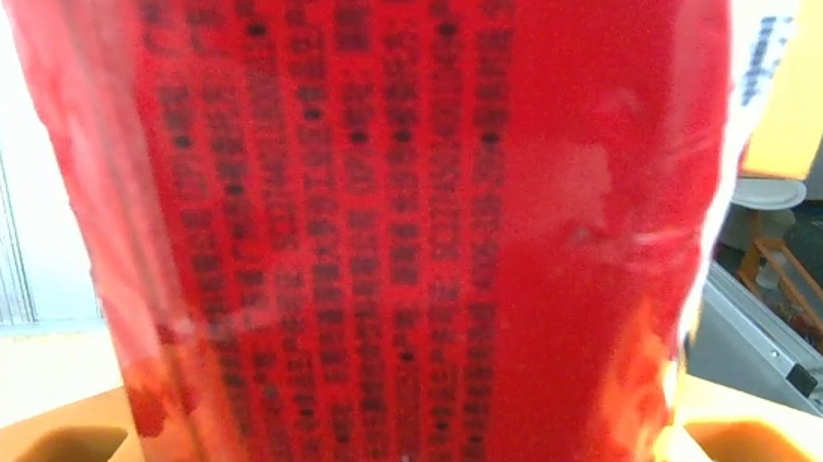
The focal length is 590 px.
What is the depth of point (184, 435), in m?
0.06
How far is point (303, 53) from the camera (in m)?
0.05
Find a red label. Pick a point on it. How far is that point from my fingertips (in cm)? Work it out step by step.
Where the fingertips would meet: pixel (399, 384), depth ≈ 9.4 cm
Red label: pixel (385, 122), depth ≈ 4.9 cm
Ahead = object depth - fingertip depth = 4.9 - 9.4 = -4.5 cm
Right of the fingertips ≈ -0.1 cm
Down from the fingertips ≈ -3.8 cm
Distance = sqrt(ahead^2 + right^2 + down^2) = sqrt((-4.5)^2 + (-0.1)^2 + (-3.8)^2) = 5.9 cm
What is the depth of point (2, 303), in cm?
65.6
